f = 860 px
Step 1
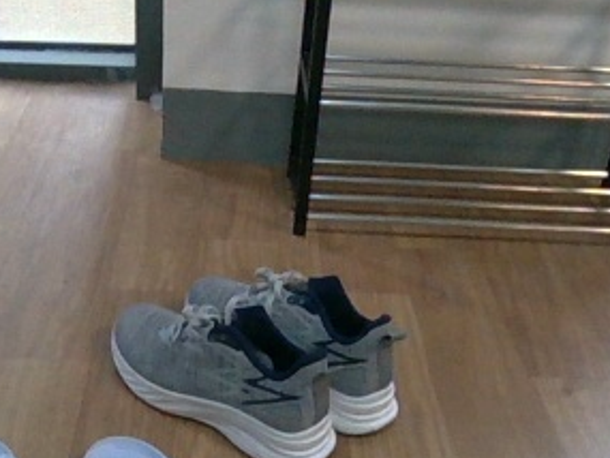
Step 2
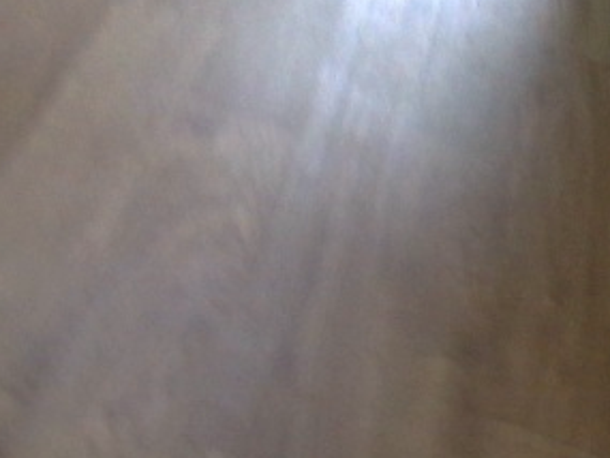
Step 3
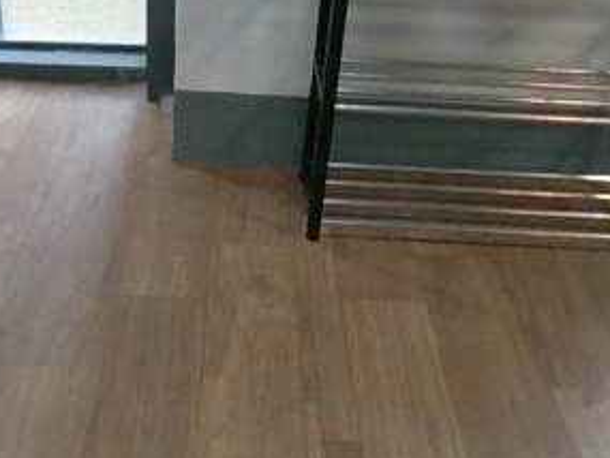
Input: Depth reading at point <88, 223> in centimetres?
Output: 112.3 cm.
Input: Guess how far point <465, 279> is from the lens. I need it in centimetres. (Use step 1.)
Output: 110.6 cm.
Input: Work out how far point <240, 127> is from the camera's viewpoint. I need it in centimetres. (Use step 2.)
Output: 78.0 cm.
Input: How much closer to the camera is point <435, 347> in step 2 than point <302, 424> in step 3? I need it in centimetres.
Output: 13.2 cm.
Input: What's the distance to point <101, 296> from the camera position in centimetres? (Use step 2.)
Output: 62.5 cm.
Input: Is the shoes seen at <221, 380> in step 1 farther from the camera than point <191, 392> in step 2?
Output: Yep.
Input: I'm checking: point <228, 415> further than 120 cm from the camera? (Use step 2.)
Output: Nope.
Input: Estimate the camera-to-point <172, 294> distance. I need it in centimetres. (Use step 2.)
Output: 64.5 cm.
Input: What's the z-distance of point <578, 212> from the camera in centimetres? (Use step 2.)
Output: 83.6 cm.
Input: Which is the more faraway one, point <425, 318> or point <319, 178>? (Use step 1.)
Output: Point <319, 178>.
